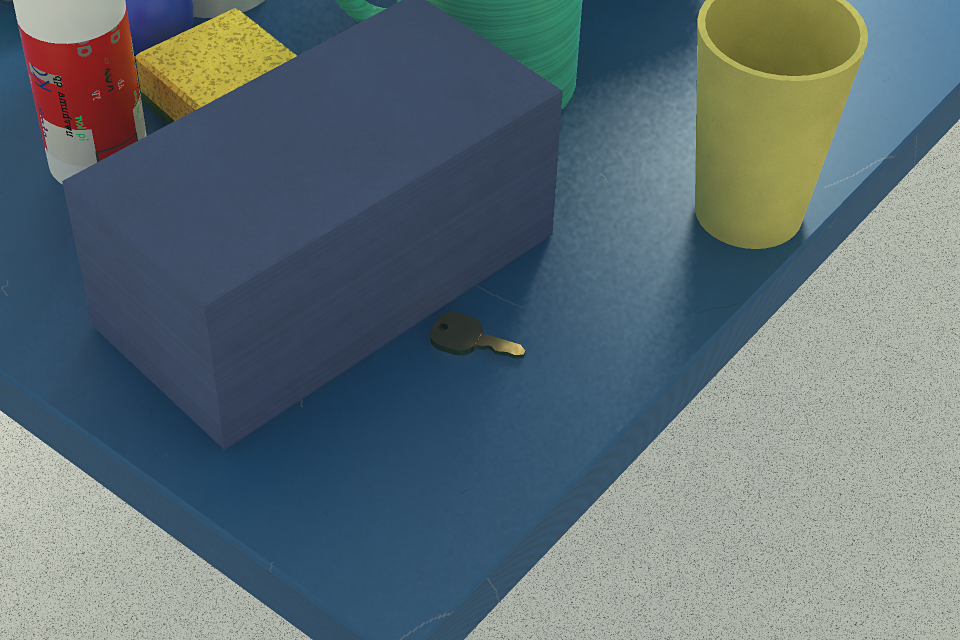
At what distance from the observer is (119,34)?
0.71 metres

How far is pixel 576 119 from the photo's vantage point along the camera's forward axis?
796 millimetres

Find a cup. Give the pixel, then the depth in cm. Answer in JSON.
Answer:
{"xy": [767, 114], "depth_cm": 67.5}

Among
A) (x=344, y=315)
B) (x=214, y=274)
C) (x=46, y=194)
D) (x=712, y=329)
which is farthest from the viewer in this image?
(x=46, y=194)

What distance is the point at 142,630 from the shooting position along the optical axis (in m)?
1.58

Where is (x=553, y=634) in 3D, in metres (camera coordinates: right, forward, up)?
(0.068, 1.588, -0.292)

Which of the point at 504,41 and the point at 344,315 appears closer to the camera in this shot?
the point at 344,315

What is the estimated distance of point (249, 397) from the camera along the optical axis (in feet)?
2.12

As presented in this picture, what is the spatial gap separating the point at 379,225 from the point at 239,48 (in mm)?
177

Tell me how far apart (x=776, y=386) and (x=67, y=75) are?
121.1 centimetres

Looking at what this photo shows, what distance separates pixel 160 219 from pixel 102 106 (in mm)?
119

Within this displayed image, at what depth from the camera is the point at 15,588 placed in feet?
5.28

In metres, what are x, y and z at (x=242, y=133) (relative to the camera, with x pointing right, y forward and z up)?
(-0.092, 0.660, 0.072)

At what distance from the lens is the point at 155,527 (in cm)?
166.2

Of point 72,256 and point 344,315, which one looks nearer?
point 344,315

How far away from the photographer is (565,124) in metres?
0.79

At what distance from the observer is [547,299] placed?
0.71 metres

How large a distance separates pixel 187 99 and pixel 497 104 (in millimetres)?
159
